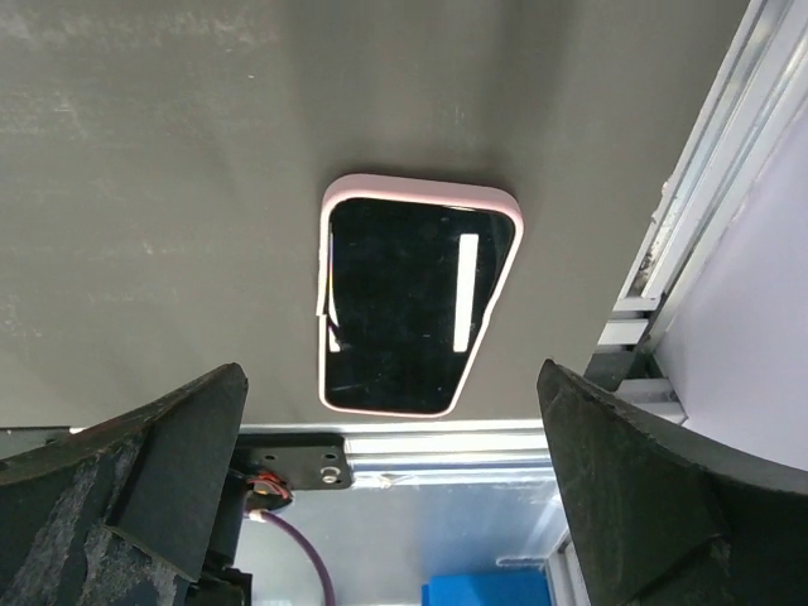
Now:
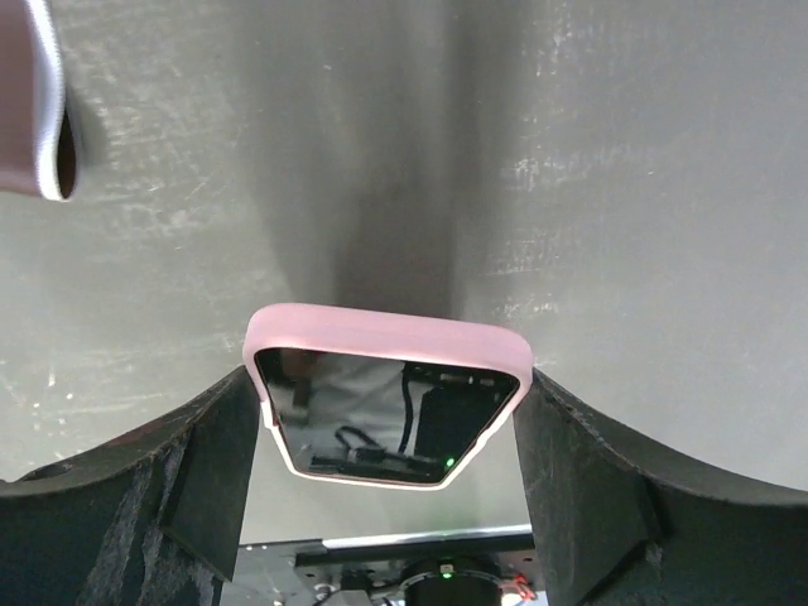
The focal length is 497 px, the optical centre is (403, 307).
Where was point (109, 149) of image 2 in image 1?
out of view
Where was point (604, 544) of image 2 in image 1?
on the gripper
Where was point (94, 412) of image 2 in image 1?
out of view
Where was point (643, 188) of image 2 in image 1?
[231, 70]
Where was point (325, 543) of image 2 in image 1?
[74, 432]
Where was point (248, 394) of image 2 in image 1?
on the gripper
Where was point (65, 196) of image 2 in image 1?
out of view
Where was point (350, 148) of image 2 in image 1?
out of view
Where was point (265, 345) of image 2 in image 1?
moved
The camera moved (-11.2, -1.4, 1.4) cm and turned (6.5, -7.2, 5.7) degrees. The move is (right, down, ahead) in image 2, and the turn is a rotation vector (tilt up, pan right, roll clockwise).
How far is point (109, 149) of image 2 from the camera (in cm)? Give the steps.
Same point in image 1: out of view, so can't triangulate
Estimated depth ≈ 14.1 cm
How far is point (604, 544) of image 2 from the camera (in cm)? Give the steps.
Same point in image 1: it moves with the camera, so can't triangulate
Estimated depth ≈ 8.3 cm
